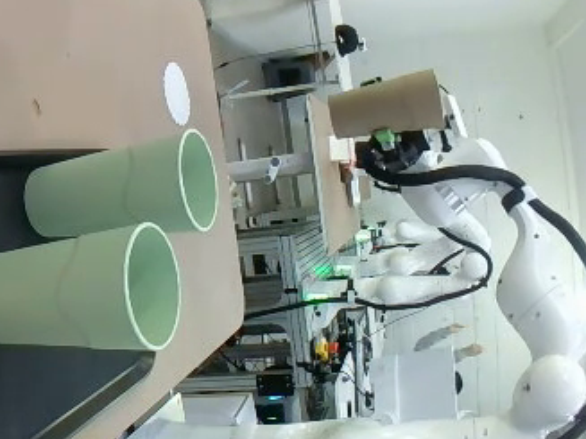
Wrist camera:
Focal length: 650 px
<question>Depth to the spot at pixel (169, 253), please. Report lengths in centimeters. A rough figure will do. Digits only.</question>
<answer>46</answer>
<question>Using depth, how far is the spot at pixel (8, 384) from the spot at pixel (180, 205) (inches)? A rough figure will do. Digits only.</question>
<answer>8</answer>
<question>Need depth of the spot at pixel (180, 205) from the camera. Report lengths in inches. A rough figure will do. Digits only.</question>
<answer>20</answer>
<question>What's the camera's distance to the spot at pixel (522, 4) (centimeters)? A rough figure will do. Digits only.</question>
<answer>461</answer>
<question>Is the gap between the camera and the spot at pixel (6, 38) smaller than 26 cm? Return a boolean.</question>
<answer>false</answer>
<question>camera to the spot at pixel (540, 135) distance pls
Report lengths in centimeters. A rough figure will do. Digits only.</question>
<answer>486</answer>
